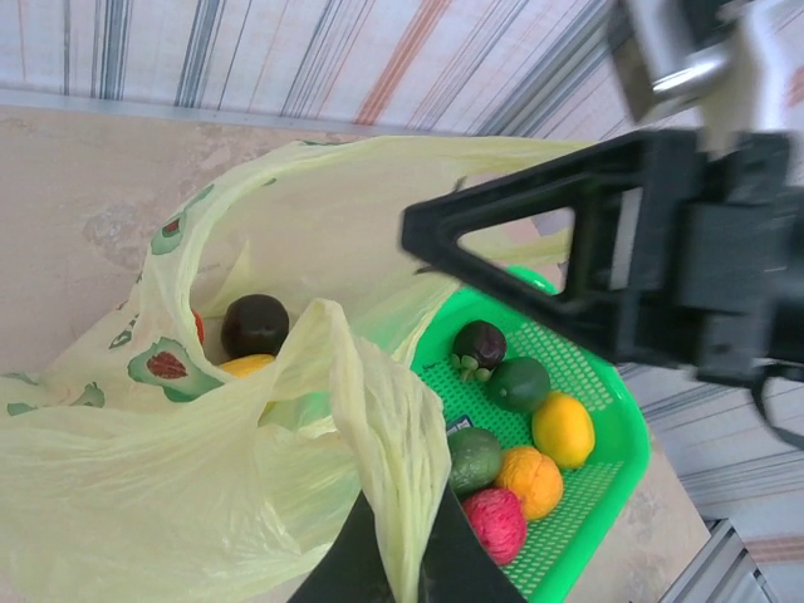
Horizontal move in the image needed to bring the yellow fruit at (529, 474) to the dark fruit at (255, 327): left.
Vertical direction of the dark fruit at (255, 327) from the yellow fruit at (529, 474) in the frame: up
